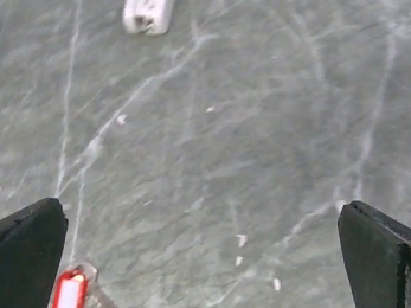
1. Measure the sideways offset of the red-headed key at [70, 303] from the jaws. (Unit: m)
left: 0.104
